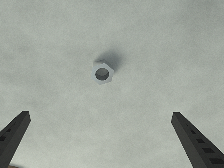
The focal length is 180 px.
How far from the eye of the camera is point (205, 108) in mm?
201

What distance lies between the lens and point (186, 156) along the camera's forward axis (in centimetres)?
23.6

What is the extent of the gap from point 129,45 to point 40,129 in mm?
136

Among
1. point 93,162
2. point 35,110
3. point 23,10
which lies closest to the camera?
point 23,10

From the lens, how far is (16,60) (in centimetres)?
16.3

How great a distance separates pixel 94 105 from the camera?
19.2 centimetres

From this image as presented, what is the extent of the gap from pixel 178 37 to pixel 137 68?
0.144 feet

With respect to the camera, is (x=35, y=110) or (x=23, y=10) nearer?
(x=23, y=10)

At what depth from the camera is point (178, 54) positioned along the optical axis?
6.70 inches

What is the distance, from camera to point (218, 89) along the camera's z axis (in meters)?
0.190

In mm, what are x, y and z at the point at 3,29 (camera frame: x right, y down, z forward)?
(-93, -46, 150)

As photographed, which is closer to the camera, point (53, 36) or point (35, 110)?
point (53, 36)

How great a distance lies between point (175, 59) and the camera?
0.172m

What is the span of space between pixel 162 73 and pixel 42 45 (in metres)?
0.113

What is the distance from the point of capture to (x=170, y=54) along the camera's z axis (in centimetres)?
16.9

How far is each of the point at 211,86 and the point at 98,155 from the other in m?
0.148

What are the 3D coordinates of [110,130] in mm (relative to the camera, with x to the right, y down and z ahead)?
(-2, 54, 210)
